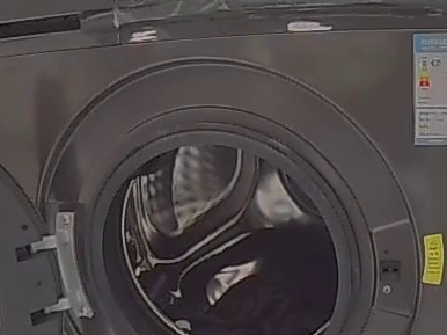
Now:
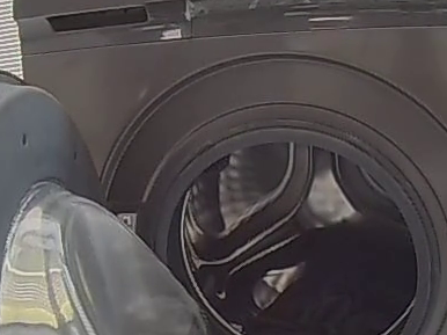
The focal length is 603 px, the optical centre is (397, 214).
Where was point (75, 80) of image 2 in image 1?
[14, 85]
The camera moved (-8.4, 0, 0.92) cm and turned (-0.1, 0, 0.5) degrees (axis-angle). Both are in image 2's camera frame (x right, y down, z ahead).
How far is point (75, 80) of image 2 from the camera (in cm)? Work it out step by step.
Same point in image 1: (14, 85)
Lens distortion: too large to triangulate
Depth ≈ 58.8 cm
